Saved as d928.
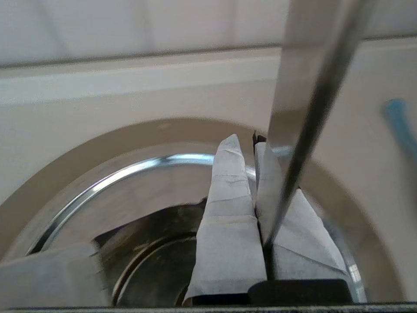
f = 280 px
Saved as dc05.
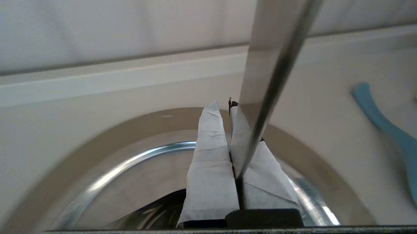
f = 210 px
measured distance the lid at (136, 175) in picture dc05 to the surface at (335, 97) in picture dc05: 0.23 m
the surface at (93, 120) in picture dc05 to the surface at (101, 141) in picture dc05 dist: 0.03 m
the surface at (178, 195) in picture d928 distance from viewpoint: 0.22 m
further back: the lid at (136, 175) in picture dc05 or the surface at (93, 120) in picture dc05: the surface at (93, 120) in picture dc05
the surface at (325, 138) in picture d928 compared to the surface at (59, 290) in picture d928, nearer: the surface at (59, 290) in picture d928
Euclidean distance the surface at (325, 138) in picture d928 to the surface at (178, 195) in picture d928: 0.15 m
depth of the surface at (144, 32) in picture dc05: 0.21 m
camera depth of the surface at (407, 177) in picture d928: 0.24 m
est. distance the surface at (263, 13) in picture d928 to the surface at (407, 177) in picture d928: 0.20 m
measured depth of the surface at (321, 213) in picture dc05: 0.17 m
